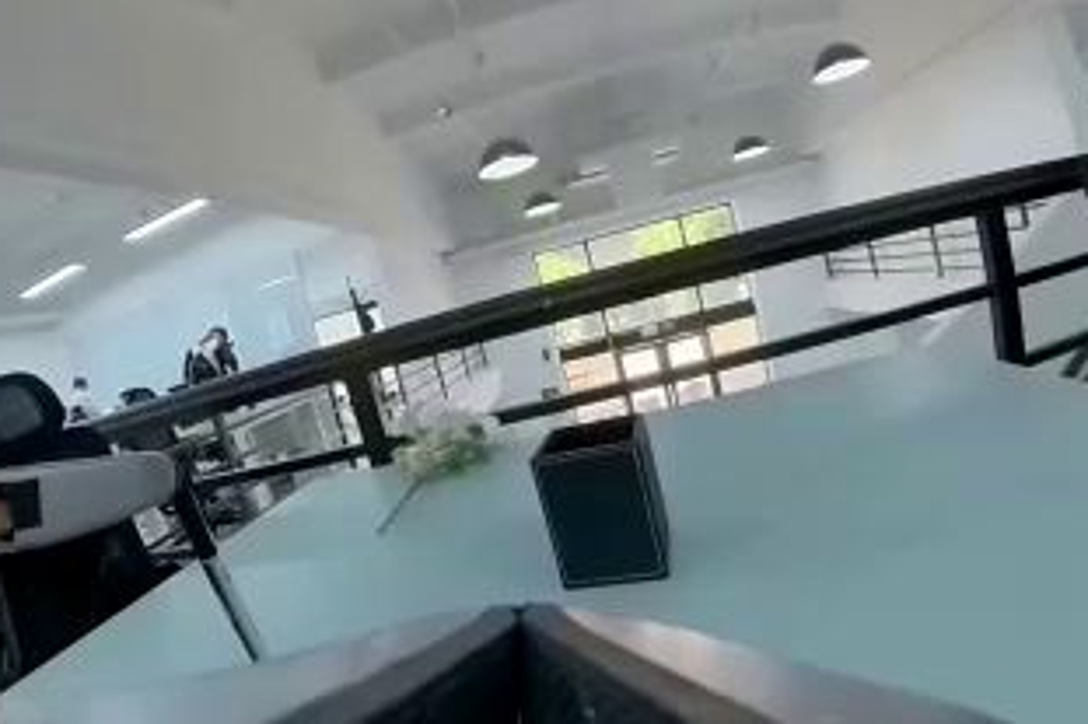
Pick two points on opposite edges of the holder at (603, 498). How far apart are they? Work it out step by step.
True span: about 9.9 cm
Opposite edges: (544, 517), (664, 493)
Span in pixels = sqrt((664 - 544)^2 + (517 - 493)^2) = 122 px
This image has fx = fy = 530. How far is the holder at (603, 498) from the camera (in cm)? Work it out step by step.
Distance from the camera = focal length * true span / span in pixels = 530 * 9.9 / 122 = 43.0 cm
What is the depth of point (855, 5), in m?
4.957
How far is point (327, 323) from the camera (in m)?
6.203
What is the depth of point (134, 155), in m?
2.712
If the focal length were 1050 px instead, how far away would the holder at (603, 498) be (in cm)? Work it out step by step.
Distance from the camera = focal length * true span / span in pixels = 1050 * 9.9 / 122 = 85.2 cm
